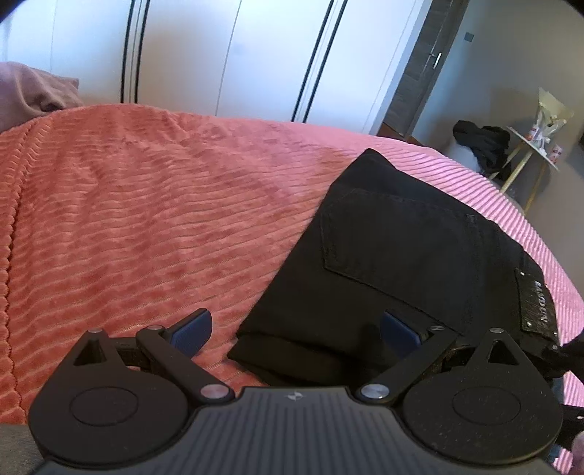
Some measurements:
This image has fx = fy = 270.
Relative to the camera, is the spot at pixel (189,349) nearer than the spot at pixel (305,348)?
Yes.

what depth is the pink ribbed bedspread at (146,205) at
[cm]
22.4 centimeters.

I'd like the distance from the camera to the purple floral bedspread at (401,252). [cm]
I can't tell, because I don't see any purple floral bedspread.

